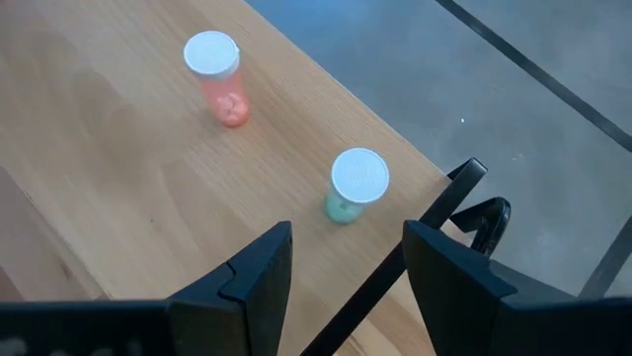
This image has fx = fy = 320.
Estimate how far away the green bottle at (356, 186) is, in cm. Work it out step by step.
True size ≈ 2.5 cm
Opposite edges: (330, 182), (385, 191)
Size in pixels = sqrt((385 - 330)^2 + (191 - 182)^2) = 56 px
Distance = focal length * true size / size in pixels = 320 * 2.5 / 56 = 14.3 cm
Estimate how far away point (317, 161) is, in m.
0.21
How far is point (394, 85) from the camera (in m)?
1.42
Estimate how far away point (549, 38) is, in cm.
160.0
